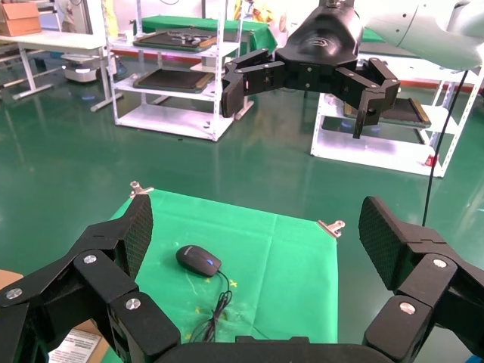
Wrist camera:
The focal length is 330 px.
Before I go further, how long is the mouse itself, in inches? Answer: Around 3.9 inches.
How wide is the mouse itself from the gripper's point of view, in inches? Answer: Around 2.1 inches.
